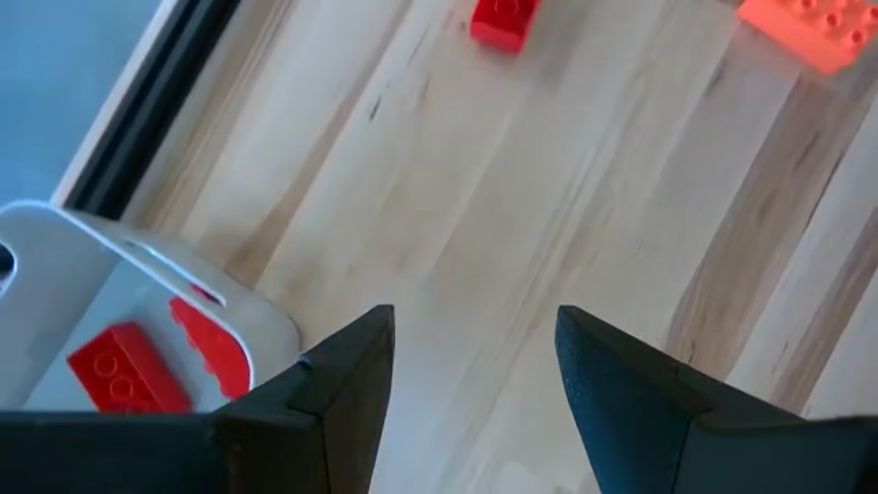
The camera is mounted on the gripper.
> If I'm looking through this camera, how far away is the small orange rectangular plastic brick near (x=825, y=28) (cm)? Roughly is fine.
24 centimetres
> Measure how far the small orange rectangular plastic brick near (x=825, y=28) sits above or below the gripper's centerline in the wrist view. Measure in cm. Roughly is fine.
9 centimetres up
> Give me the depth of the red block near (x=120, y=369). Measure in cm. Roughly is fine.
24 centimetres
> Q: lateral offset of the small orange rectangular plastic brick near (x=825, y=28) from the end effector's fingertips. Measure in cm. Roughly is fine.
20 centimetres right
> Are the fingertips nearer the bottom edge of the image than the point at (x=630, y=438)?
no
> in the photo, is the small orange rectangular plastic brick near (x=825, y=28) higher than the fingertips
yes
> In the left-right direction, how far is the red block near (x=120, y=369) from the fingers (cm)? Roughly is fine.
19 centimetres left
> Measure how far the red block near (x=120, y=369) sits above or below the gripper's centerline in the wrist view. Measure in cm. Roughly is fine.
9 centimetres down
